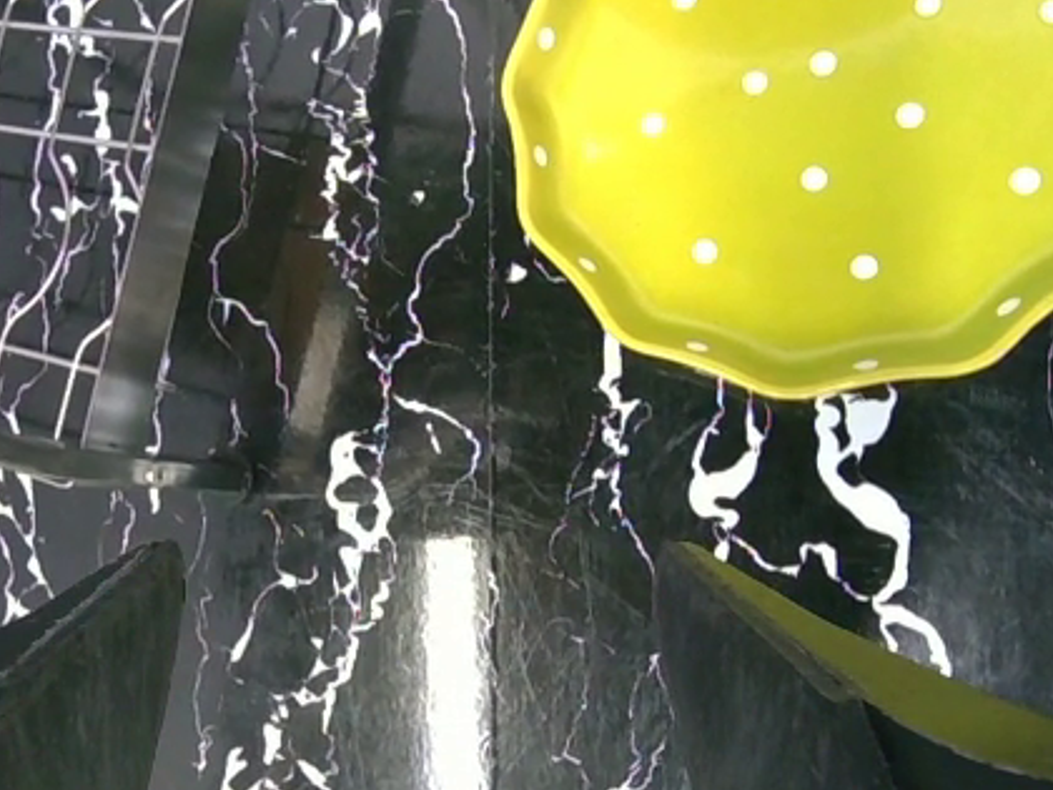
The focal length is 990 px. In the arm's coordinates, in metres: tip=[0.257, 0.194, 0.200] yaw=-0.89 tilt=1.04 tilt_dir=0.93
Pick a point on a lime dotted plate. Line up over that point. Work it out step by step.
Lime dotted plate: pixel (836, 129)
Spot straight below the gripper: (648, 562)
Offset right in the picture ~ 0.065 m
Offset up in the picture ~ 0.131 m
Picture right, in the arm's axes = (cos(yaw), sin(yaw)) = (cos(-0.89), sin(-0.89)) = (0.629, -0.777)
Picture up, in the arm's axes = (-sin(yaw), cos(yaw)) = (0.777, 0.629)
Move = offset right * picture right + offset up * picture up = 0.065 * (0.629, -0.777) + 0.131 * (0.777, 0.629) = (0.143, 0.032) m
Goal = tip + move = (0.257, 0.194) + (0.143, 0.032) = (0.400, 0.226) m
Distance to move = sqrt(0.143**2 + 0.032**2) = 0.147 m
Lined up to begin with (within 0.02 m)? 0.147 >= 0.02, so no
